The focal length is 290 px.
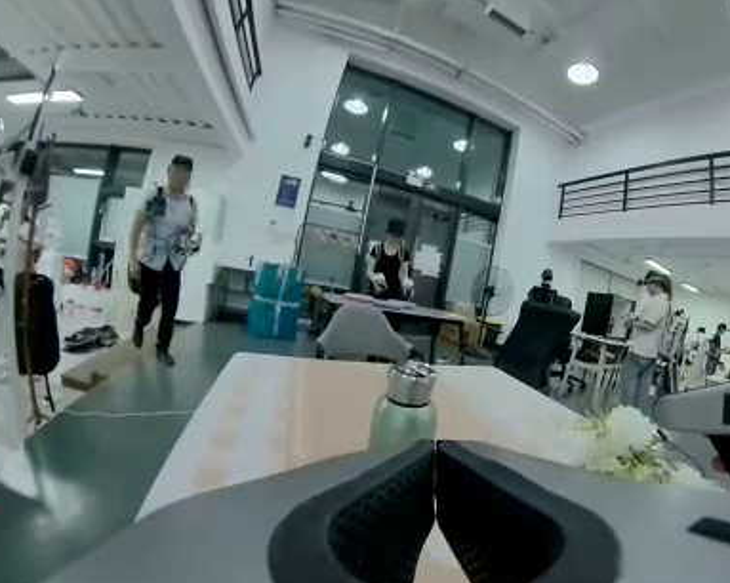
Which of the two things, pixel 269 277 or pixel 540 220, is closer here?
pixel 269 277

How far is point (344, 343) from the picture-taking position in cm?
143.6

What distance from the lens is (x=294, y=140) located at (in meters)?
4.14

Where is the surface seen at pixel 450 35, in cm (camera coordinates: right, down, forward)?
(120.0, -438.0, 380.1)

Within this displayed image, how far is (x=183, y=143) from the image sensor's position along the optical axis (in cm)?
381.6

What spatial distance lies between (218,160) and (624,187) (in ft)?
21.65

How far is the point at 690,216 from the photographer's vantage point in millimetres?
2433

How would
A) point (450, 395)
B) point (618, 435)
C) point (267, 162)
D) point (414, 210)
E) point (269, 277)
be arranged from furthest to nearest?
point (414, 210) > point (267, 162) > point (269, 277) > point (450, 395) > point (618, 435)

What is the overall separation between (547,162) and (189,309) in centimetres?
689.1

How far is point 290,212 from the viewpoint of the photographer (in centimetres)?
417.8

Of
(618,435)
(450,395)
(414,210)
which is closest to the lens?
(618,435)

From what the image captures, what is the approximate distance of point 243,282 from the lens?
13.335 ft

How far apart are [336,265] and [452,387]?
4.00 meters

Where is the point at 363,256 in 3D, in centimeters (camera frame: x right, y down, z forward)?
(-3.7, -56.7, 465.5)

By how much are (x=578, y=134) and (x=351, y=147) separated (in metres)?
4.78

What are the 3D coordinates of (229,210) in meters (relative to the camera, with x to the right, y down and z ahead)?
(-1.935, -1.132, 4.000)

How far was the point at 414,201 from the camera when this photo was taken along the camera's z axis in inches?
193.16

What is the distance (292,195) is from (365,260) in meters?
1.47

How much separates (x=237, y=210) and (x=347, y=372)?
159.05 inches

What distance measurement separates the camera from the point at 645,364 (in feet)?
6.21

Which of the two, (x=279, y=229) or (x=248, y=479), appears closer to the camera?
(x=248, y=479)

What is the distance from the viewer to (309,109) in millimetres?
4151
